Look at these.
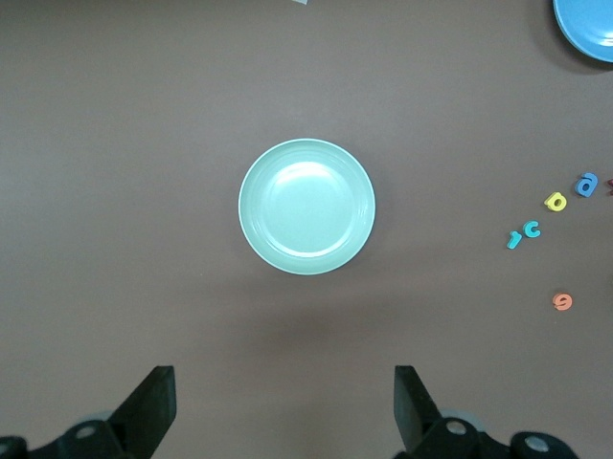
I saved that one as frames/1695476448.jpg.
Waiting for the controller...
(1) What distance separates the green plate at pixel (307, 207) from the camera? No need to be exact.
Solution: 557 mm.
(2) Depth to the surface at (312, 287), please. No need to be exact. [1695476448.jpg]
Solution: 577 mm.
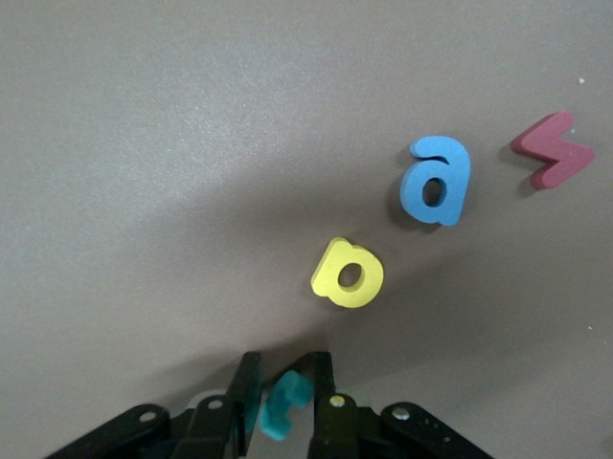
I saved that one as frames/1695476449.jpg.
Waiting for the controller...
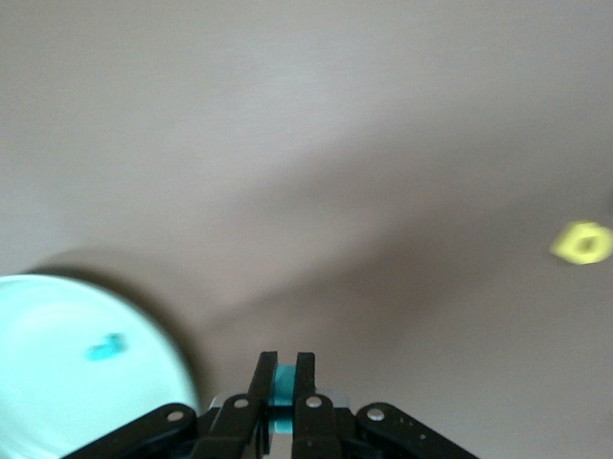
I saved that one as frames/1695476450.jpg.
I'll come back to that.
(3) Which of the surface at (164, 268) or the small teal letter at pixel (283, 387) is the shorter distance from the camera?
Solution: The small teal letter at pixel (283, 387).
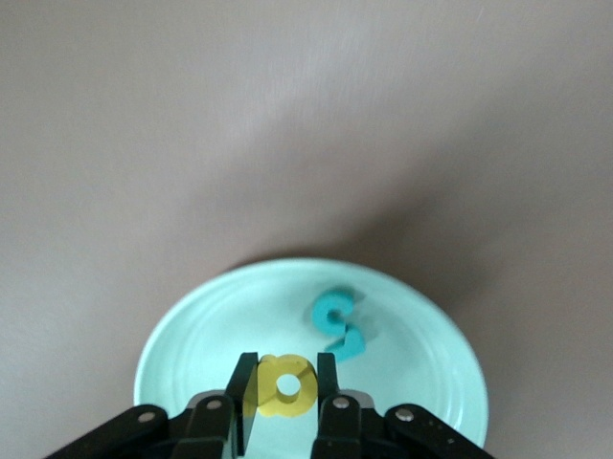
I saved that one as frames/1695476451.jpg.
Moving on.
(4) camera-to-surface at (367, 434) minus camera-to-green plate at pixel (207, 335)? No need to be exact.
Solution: -103 mm.
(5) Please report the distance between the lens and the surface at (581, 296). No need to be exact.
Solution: 204 mm.
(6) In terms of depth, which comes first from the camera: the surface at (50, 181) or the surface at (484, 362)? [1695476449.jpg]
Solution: The surface at (50, 181).
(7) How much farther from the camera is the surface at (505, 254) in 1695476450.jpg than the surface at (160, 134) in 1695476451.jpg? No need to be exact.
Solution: 54 mm.
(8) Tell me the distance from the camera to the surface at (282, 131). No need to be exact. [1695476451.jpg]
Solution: 189 mm.
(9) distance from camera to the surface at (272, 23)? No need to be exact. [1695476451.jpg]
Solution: 176 mm.
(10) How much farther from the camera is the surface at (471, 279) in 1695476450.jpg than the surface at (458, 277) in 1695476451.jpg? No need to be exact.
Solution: 47 mm.
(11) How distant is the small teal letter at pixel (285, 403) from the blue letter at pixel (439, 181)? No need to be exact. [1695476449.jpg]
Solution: 110 mm.
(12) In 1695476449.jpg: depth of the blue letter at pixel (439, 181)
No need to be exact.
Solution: 150 mm.
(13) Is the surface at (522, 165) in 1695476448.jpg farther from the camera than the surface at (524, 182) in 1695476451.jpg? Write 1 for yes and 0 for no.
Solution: 1
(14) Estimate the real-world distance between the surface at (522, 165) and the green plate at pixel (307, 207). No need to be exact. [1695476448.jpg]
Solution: 328 mm.
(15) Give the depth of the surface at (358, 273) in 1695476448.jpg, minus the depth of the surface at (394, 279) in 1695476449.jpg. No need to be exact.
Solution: 416 mm.
